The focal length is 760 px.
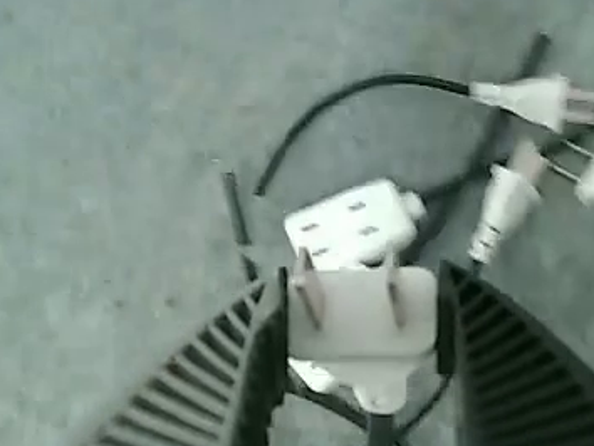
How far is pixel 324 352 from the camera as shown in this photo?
125 millimetres

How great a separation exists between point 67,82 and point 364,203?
0.585 feet

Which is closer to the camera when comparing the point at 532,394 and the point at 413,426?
the point at 532,394

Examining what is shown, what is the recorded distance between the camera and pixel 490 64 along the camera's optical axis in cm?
34.0

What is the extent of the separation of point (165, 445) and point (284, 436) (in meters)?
0.242

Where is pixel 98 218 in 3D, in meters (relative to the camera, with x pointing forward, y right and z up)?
(0.376, -0.093, 0.003)

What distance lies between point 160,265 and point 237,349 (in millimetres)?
260

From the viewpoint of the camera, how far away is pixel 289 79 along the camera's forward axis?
0.366 m

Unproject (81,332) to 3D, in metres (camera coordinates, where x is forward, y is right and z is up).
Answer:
(0.363, -0.096, -0.049)

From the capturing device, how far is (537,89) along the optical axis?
319 millimetres

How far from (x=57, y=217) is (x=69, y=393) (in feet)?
0.272

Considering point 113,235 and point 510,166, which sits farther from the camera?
point 113,235

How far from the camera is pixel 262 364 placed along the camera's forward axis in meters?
0.107

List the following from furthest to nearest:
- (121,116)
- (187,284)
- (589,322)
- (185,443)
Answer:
(121,116), (187,284), (589,322), (185,443)

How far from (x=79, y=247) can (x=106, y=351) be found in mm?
52

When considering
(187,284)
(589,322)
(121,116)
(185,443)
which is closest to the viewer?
(185,443)

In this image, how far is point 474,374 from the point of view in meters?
0.100

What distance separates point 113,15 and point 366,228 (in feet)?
0.620

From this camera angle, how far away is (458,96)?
34.0 centimetres

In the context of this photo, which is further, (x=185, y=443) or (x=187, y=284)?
(x=187, y=284)

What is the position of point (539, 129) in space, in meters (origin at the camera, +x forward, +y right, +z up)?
(0.325, 0.107, 0.041)

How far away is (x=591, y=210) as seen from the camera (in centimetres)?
31.0

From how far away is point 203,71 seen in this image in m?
0.381
